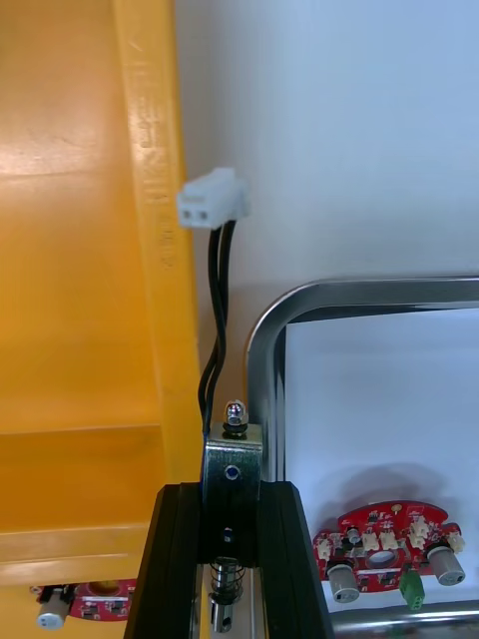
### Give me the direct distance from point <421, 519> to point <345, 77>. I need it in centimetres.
around 24.0 cm

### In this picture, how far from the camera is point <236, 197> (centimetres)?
around 18.7 cm

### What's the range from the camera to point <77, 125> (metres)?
around 0.177 m

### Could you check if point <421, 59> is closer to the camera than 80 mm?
no

